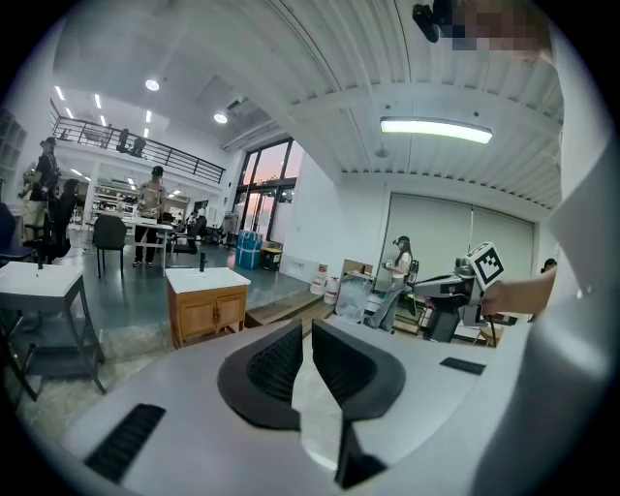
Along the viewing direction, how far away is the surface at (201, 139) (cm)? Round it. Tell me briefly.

The distance from the camera to the surface at (201, 139) is 457 cm.

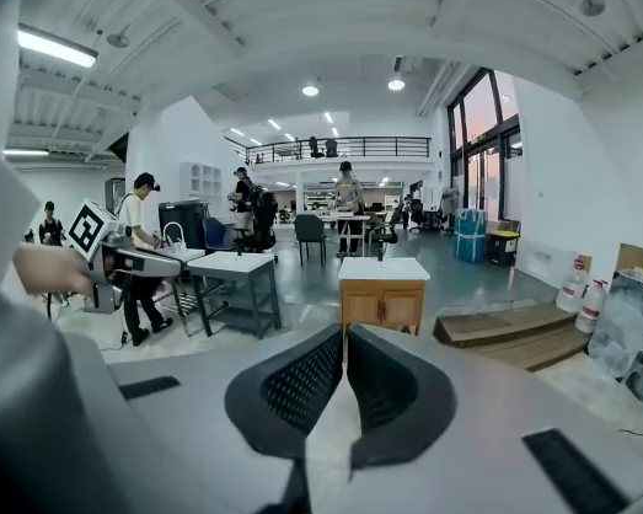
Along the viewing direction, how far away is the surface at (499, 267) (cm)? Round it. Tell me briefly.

The distance from the camera to the surface at (499, 267) is 211 cm.

